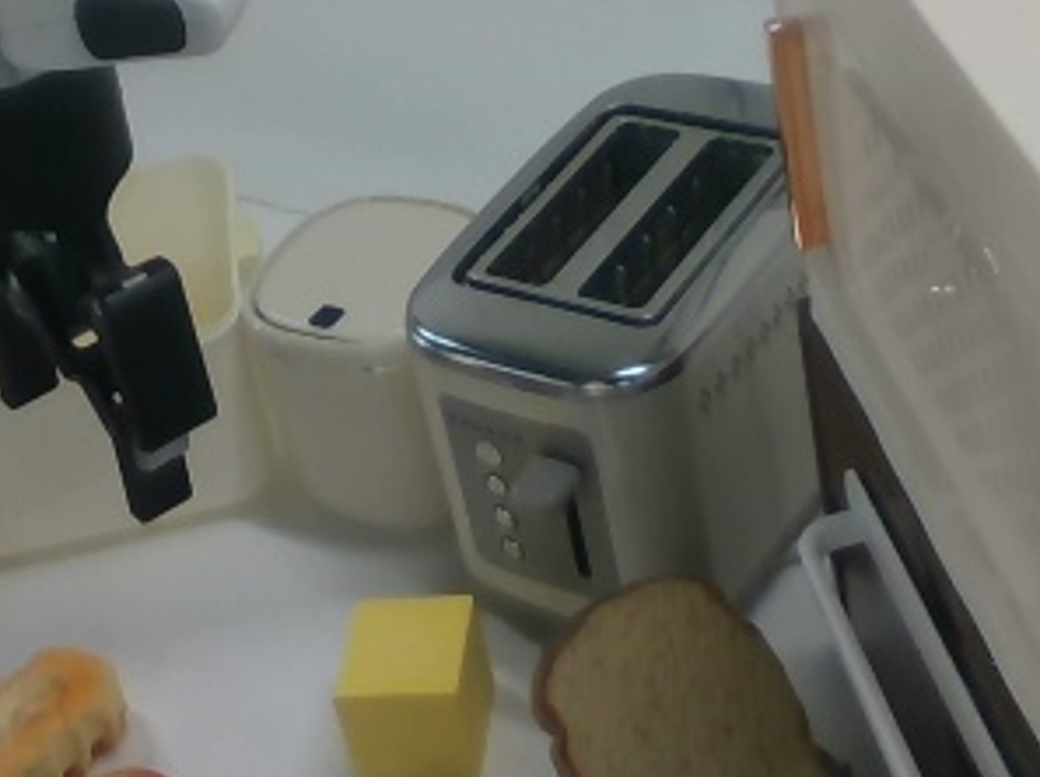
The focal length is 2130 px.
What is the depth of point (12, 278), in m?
0.684
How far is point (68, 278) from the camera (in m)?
0.669
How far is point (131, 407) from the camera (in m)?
0.665
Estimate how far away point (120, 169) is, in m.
0.675
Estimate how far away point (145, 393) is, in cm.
66.0
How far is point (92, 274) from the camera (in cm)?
66.5
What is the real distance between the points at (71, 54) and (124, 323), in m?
0.086
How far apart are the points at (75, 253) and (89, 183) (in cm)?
2.3
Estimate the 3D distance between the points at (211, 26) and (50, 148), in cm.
7.1
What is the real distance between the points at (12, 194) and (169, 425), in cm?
8.9
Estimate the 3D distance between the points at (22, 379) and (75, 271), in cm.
12.2
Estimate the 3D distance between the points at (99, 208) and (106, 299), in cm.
3.5
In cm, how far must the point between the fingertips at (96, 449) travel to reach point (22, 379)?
4.5
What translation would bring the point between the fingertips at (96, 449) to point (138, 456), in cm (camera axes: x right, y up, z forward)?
2.0, 0.4, -5.5
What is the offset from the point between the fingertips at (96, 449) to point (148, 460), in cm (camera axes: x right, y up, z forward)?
2.4, 0.4, -6.0
